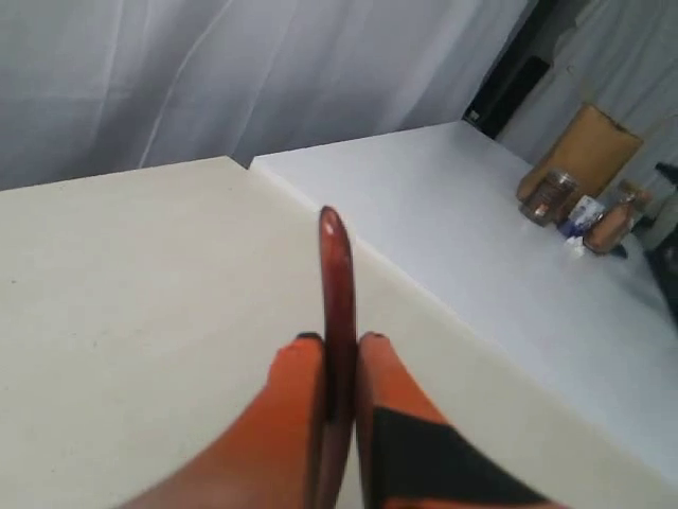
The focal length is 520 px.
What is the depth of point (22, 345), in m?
0.31
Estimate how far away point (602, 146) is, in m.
1.11
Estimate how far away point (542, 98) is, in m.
2.95
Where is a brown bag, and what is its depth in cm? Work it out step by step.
Position in the image: (594, 147)
Edges: (552, 146), (604, 188)
Span in pixels = √((604 − 552)² + (188 − 146)²) = 67 px
True span ≈ 14.2 cm
Depth = focal length × true span / span in pixels = 520 × 14.2 / 67 = 110.2 cm
